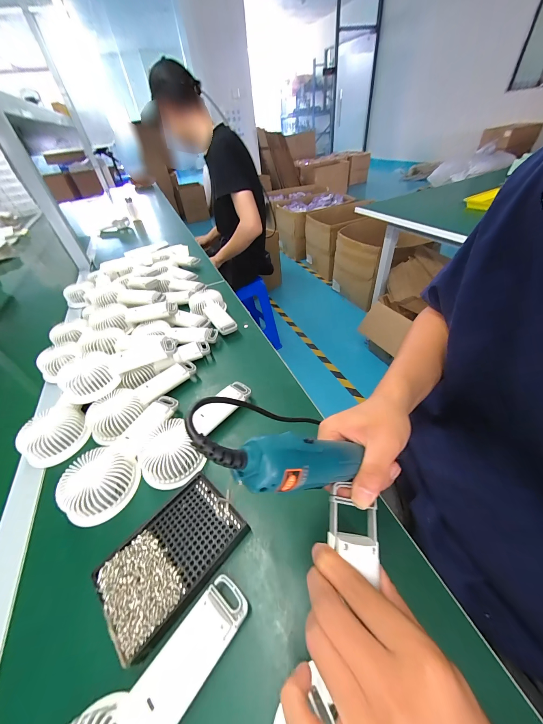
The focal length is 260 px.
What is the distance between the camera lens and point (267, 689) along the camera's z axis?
0.213m

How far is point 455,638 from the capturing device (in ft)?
0.726

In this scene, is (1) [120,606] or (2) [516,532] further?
(2) [516,532]

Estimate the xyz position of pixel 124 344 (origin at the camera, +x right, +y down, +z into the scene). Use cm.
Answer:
(-27.5, -3.3, 48.0)

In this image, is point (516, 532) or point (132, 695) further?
point (516, 532)

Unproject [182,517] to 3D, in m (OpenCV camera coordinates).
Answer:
(-0.102, 0.179, 0.295)

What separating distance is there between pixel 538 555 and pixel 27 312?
6.984ft

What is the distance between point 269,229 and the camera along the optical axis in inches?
76.90

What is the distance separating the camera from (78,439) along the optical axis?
1.257 ft

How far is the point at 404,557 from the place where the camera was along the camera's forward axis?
264 mm

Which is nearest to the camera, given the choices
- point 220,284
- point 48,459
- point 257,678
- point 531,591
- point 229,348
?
point 257,678

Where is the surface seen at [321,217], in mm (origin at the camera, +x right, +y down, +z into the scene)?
(425, -1218, 2149)

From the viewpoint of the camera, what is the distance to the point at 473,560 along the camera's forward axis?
0.289 metres

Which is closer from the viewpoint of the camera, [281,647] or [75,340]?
[281,647]

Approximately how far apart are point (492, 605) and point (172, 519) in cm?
36.2

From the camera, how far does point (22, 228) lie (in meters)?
1.362

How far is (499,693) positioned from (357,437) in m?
0.211

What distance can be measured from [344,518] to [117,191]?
2675 mm

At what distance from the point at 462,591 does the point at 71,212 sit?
3.040 m

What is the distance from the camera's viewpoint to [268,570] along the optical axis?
262mm

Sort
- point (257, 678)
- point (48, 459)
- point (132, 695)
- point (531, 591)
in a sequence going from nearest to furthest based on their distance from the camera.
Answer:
point (132, 695) < point (257, 678) < point (531, 591) < point (48, 459)

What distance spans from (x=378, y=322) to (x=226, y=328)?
3.447 ft

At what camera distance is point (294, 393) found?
0.433 metres
